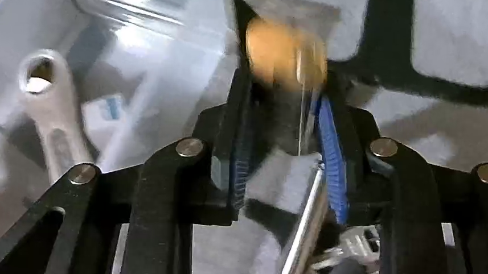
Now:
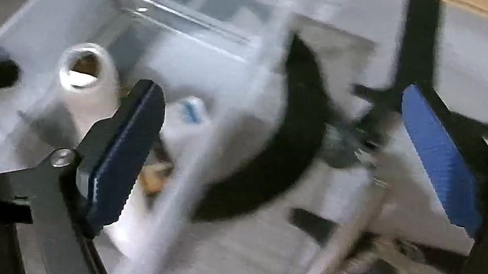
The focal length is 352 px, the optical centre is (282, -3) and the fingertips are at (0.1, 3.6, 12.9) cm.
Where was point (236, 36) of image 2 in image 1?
[188, 22]
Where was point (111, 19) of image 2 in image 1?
[72, 22]
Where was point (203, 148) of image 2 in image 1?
[114, 148]
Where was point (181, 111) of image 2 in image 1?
[102, 107]
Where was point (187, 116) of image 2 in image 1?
[107, 111]
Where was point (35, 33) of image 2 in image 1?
out of view
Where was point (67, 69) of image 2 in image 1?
[26, 76]
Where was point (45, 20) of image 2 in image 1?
[5, 33]
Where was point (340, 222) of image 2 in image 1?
[300, 213]
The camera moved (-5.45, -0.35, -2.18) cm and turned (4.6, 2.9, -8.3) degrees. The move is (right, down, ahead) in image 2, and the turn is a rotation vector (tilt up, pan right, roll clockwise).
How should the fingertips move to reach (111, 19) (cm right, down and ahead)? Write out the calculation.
Same point in image 1: (72, 22)
Lens distortion: too large to triangulate
Depth ≈ 28.7 cm
Right of the camera ≈ -15.1 cm
Down from the camera ≈ 2.0 cm
From the fingertips = (right, down, depth) − fingertips = (-15.1, 2.0, 28.7) − (0.1, 3.6, 12.9) = (-15.2, -1.6, 15.8) cm
Would closing now pinch that exact spot? no
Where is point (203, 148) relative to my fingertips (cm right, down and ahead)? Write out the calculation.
Same point in image 1: (114, 148)
Lens distortion: too large to triangulate
Depth ≈ 14.9 cm
Right of the camera ≈ -3.7 cm
Down from the camera ≈ 7.0 cm
From the fingertips = (right, down, depth) − fingertips = (-3.7, 7.0, 14.9) − (0.1, 3.6, 12.9) = (-3.8, 3.4, 2.0) cm
Would closing now pinch that exact spot? no
